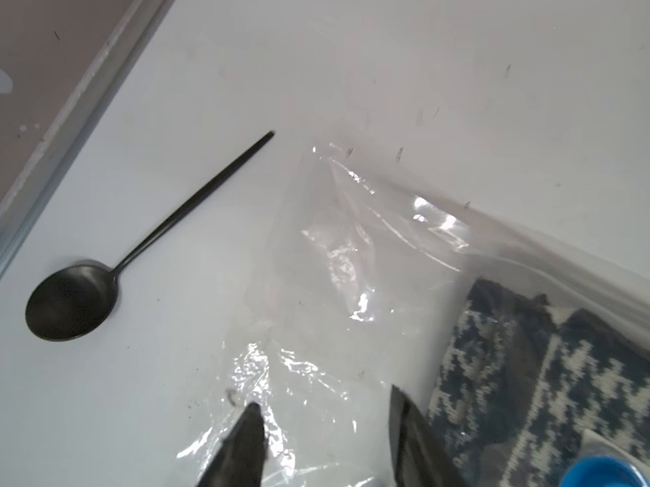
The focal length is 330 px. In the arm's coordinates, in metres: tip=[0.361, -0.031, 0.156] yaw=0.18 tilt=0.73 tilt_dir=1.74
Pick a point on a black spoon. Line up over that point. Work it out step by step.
Black spoon: at (75, 301)
Where the gripper would land: (325, 359)
Offset right in the image ≈ -0.175 m
Offset up in the image ≈ 0.038 m
Image right, in the arm's axes = (cos(yaw), sin(yaw)) = (cos(0.18), sin(0.18)) = (0.984, 0.179)
Image up, in the arm's axes = (-sin(yaw), cos(yaw)) = (-0.179, 0.984)
Move = offset right × image right + offset up × image up = -0.175 × (0.984, 0.179) + 0.038 × (-0.179, 0.984) = (-0.179, 0.006) m
New position = tip + move = (0.361, -0.031) + (-0.179, 0.006) = (0.182, -0.025) m
Length of the move = √((-0.179)² + 0.006²) = 0.179 m
Lined up before moving (within 0.02 m)? 0.179 ≥ 0.02, so no
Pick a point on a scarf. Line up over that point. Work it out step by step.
Scarf: at (601, 399)
Where the gripper would land: (325, 359)
Offset right in the image ≈ 0.153 m
Offset up in the image ≈ -0.016 m
Image right, in the arm's axes = (cos(yaw), sin(yaw)) = (cos(0.18), sin(0.18)) = (0.984, 0.179)
Image up, in the arm's axes = (-sin(yaw), cos(yaw)) = (-0.179, 0.984)
Move = offset right × image right + offset up × image up = 0.153 × (0.984, 0.179) + (-0.016) × (-0.179, 0.984) = (0.153, 0.012) m
New position = tip + move = (0.361, -0.031) + (0.153, 0.012) = (0.514, -0.019) m
Length of the move = √(0.153² + 0.012²) = 0.153 m
Lined up before moving (within 0.02 m)? 0.153 ≥ 0.02, so no
